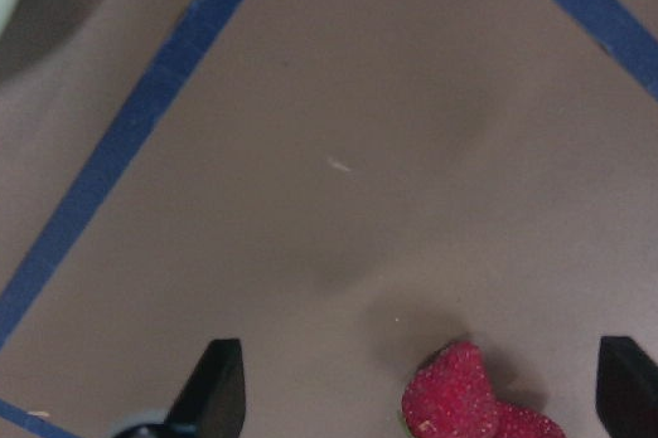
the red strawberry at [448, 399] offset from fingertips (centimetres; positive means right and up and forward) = +1.0, -2.5, +1.8
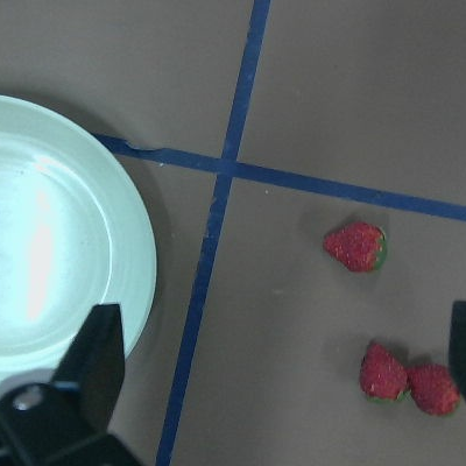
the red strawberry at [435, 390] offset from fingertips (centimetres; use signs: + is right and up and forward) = +10.7, -13.2, +17.2
